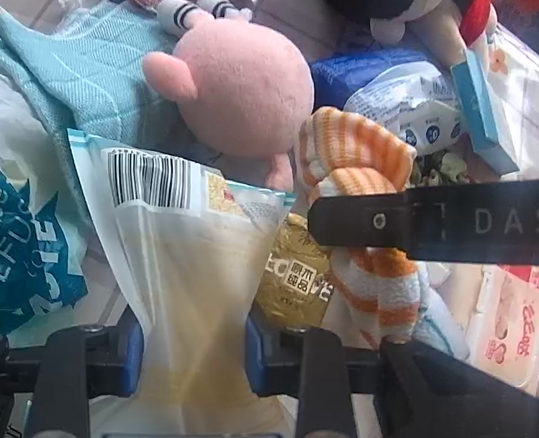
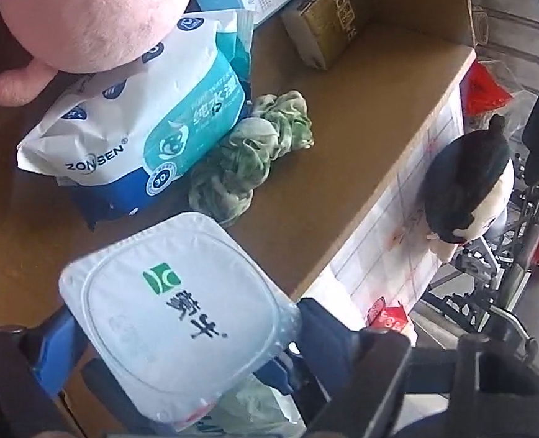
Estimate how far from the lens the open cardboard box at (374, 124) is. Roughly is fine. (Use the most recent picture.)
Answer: 30 cm.
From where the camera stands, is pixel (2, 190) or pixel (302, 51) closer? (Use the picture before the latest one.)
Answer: Pixel (2, 190).
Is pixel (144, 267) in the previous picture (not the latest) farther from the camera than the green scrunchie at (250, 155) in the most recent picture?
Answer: No.
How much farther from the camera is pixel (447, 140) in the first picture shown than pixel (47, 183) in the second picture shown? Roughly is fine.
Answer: 11 cm.
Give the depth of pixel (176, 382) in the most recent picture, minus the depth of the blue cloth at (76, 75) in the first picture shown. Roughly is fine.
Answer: -9 cm.
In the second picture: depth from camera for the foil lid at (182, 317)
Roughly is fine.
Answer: 12 cm.
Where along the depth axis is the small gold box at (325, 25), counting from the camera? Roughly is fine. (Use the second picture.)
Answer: 32 cm.
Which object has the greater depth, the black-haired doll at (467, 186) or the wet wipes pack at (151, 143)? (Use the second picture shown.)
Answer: The black-haired doll.
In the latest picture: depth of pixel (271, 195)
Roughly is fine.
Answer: 29 cm.
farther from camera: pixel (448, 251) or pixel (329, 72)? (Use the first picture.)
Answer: Pixel (329, 72).
